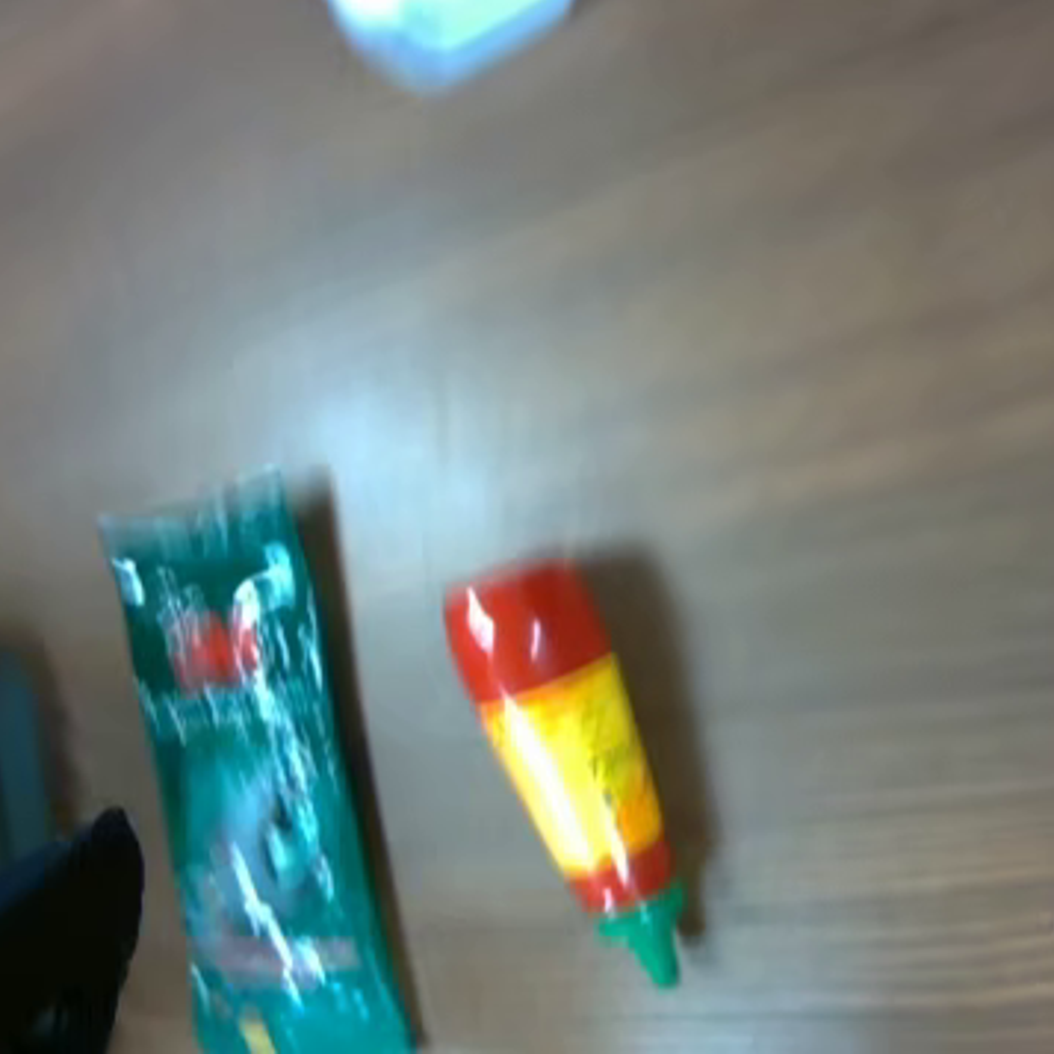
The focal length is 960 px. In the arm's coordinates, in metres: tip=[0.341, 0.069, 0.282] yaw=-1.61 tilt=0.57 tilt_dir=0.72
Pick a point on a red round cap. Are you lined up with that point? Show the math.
Red round cap: pixel (524, 621)
Where the gripper would land: (914, 596)
Error right in the image ≈ -0.140 m
Error up in the image ≈ -0.012 m
Image right, in the arm's axes = (cos(yaw), sin(yaw)) = (cos(-1.61), sin(-1.61)) = (-0.039, -0.999)
Image up, in the arm's axes = (-sin(yaw), cos(yaw)) = (0.999, -0.039)
Move = error right × image right + error up × image up = -0.140 × (-0.039, -0.999) + (-0.012) × (0.999, -0.039) = (-0.007, 0.140) m
Target = tip + move = (0.341, 0.069) + (-0.007, 0.140) = (0.334, 0.209) m
Distance to move = √((-0.007)² + 0.140²) = 0.140 m
Lined up (within 0.02 m)? 0.140 ≥ 0.02, so no
